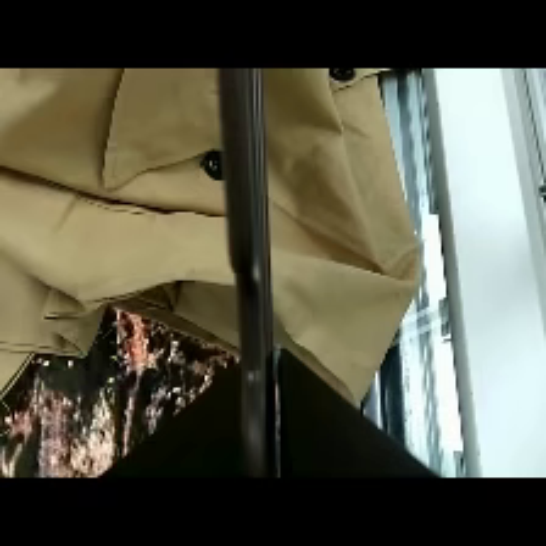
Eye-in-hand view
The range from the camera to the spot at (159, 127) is 309 millimetres.
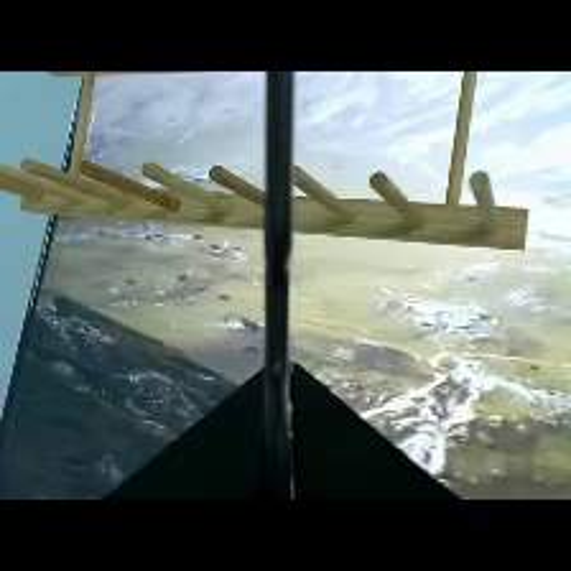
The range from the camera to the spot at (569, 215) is 317 millimetres.
